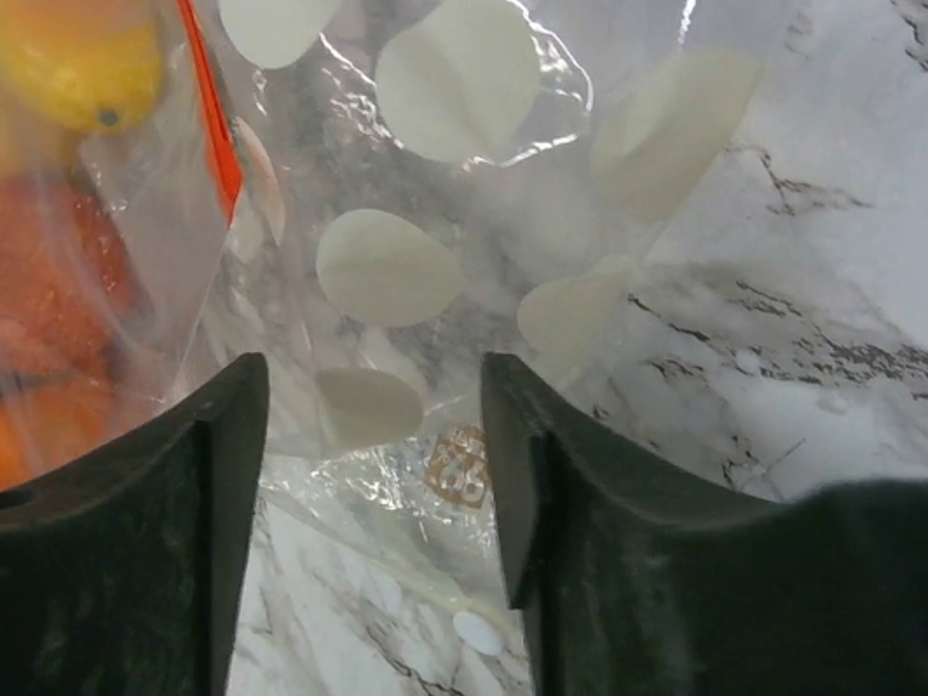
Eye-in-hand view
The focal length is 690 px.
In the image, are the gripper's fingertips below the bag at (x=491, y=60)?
yes

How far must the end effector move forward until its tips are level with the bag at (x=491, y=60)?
9.9 cm

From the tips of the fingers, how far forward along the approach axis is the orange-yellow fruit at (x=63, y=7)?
15.9 cm

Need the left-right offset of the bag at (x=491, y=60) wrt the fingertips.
right 3.4 cm

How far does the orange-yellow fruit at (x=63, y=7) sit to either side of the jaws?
left 11.7 cm

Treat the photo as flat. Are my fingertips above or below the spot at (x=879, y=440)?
above

